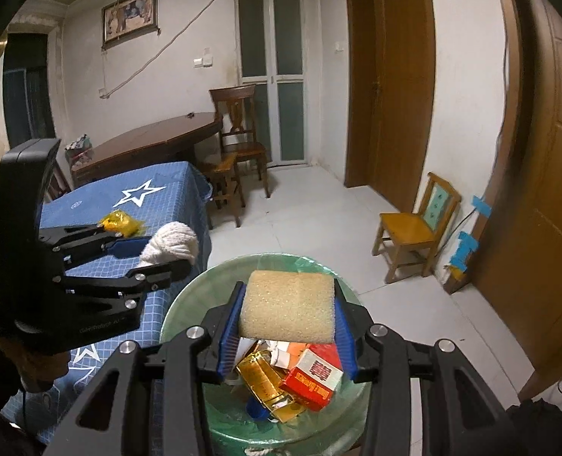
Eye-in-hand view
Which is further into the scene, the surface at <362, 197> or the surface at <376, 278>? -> Farther: the surface at <362, 197>
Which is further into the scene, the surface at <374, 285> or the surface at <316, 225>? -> Farther: the surface at <316, 225>
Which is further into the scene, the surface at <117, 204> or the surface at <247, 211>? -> Farther: the surface at <247, 211>
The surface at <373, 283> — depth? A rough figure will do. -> Somewhere near 43 inches.
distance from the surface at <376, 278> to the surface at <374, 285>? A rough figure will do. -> Looks like 2 inches.
